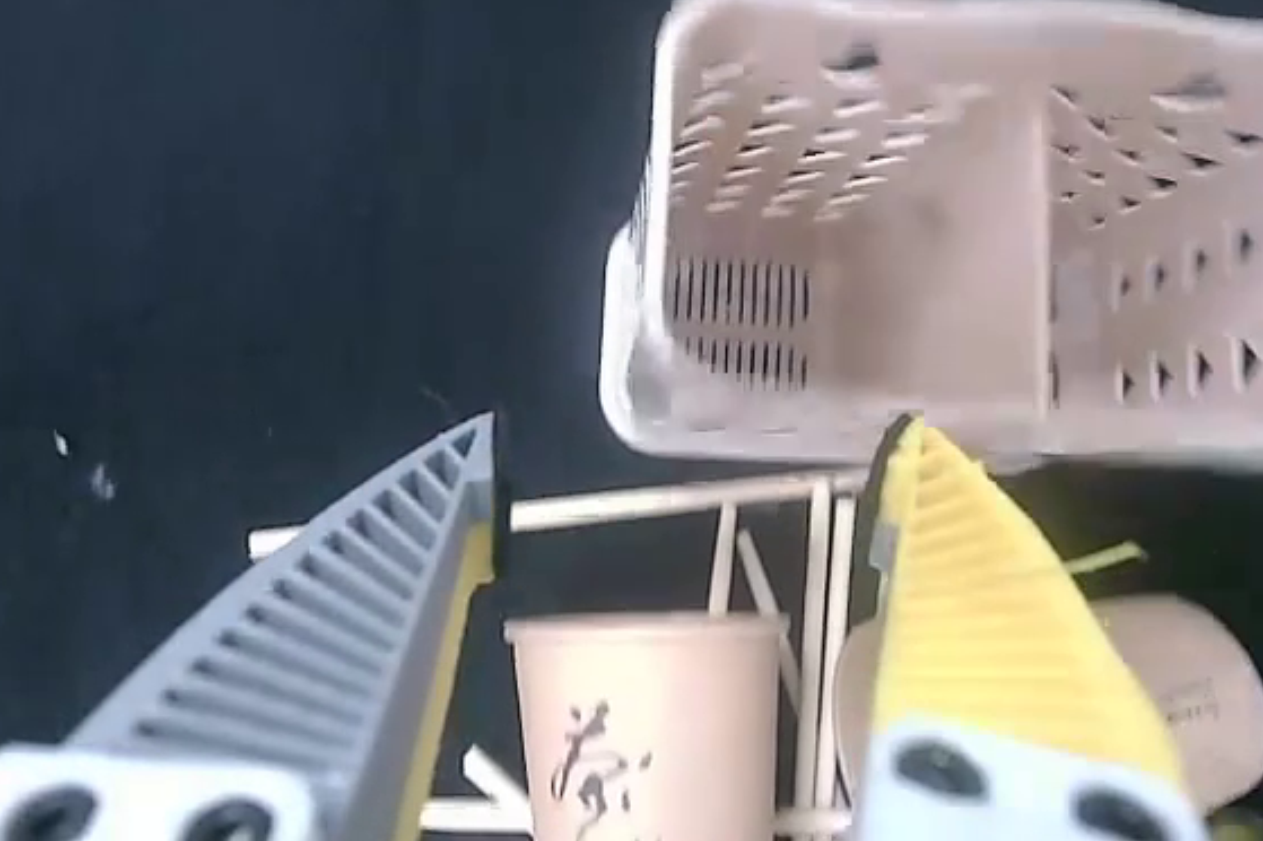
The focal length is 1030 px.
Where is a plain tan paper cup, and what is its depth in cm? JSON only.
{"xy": [647, 708], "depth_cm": 22.8}
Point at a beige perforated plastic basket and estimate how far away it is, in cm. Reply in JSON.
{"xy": [873, 256], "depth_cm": 29.6}
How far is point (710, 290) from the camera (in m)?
0.311
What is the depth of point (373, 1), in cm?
33.6
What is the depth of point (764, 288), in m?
0.313
